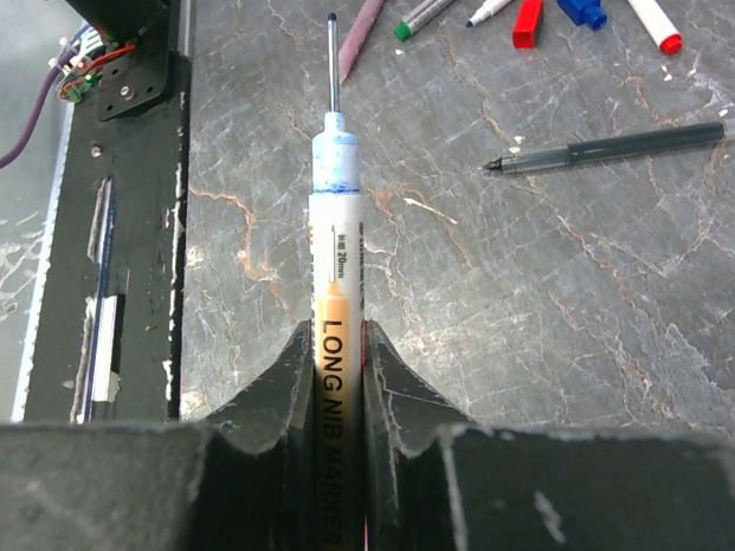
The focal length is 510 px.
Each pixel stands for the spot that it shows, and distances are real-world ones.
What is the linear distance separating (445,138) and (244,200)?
131mm

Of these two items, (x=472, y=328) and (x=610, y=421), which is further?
(x=472, y=328)

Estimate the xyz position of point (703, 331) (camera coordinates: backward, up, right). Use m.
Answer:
(-0.209, -0.023, 0.134)

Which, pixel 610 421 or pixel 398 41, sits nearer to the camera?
pixel 610 421

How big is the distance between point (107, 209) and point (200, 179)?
0.079m

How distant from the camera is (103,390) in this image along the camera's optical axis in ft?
1.000

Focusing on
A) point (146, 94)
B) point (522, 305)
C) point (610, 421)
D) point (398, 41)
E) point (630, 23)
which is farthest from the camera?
point (146, 94)

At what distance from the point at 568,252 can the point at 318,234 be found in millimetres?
171

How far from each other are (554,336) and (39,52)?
0.546 metres

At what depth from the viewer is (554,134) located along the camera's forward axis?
0.265 metres

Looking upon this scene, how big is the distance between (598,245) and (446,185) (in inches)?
3.21

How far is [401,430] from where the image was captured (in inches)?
2.92

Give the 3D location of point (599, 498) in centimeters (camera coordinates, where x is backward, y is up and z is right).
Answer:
(-3.2, -1.4, 1.4)

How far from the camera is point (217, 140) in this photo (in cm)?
35.4

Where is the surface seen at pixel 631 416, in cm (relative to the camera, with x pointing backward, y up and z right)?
(-20.7, -5.6, 10.5)

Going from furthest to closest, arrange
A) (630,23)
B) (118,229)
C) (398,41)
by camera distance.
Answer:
(118,229) → (398,41) → (630,23)

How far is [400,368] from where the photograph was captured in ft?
0.350

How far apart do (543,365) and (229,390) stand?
0.531 ft

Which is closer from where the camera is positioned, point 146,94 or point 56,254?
point 56,254

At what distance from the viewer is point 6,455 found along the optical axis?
33mm

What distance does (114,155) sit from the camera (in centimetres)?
38.4

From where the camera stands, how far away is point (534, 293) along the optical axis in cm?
23.8

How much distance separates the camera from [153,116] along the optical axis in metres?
0.387
